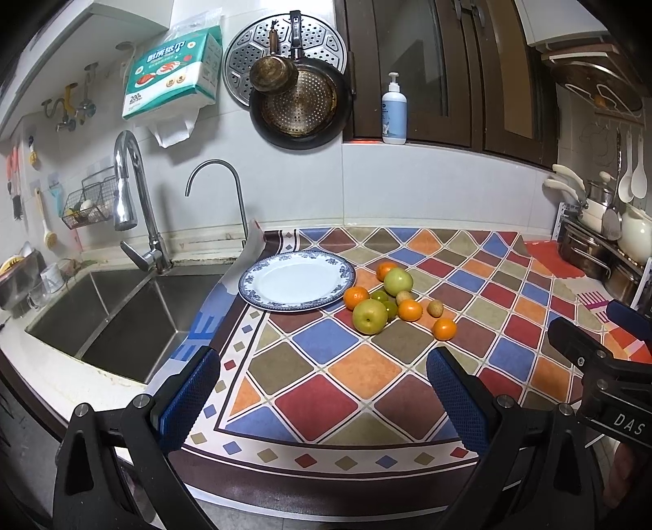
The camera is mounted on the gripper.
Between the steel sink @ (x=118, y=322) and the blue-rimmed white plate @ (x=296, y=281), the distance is 0.419 m.
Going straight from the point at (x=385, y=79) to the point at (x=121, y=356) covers 0.891 m.
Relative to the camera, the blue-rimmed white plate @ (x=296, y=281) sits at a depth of 0.475 m.
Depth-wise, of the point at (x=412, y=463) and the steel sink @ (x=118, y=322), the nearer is the point at (x=412, y=463).
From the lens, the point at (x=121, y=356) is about 0.370 m away.
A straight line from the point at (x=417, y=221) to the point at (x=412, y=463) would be 0.552 m long.
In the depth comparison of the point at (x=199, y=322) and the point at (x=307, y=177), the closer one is the point at (x=199, y=322).
